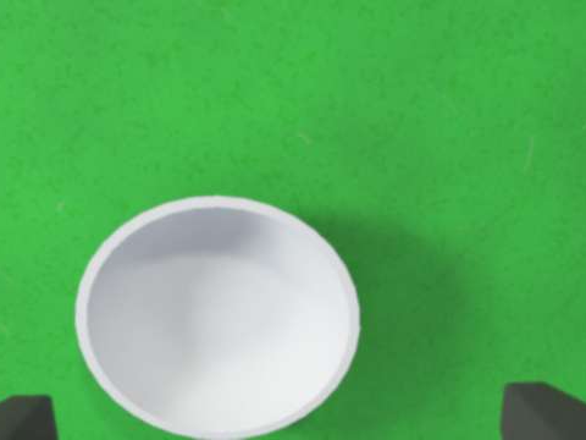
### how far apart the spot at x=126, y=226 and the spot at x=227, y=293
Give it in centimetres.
4.4 centimetres

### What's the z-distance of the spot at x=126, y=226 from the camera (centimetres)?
18.9 centimetres

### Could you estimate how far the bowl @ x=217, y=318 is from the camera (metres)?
0.222 metres

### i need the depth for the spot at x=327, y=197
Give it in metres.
0.211 metres

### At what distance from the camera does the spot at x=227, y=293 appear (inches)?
8.6 inches

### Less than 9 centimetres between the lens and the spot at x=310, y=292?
nope

